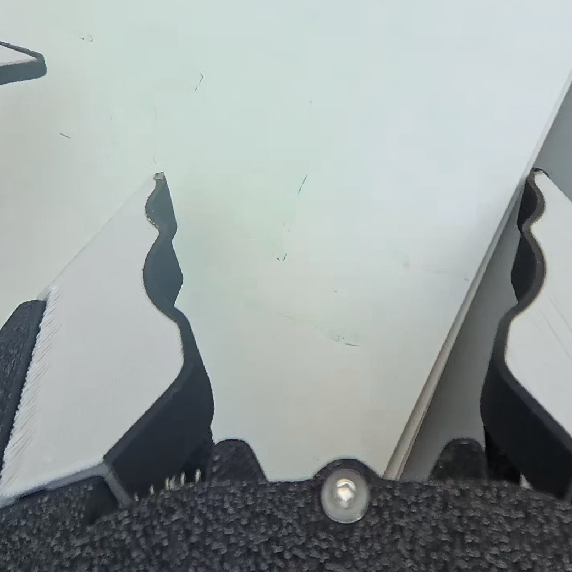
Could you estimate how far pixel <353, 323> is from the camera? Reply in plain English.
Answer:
Pixel <353, 323> lies at roughly 14.6 cm from the camera.
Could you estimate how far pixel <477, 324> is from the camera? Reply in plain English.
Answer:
Pixel <477, 324> lies at roughly 15.7 cm from the camera.
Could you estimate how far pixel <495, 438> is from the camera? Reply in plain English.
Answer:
Pixel <495, 438> lies at roughly 7.6 cm from the camera.
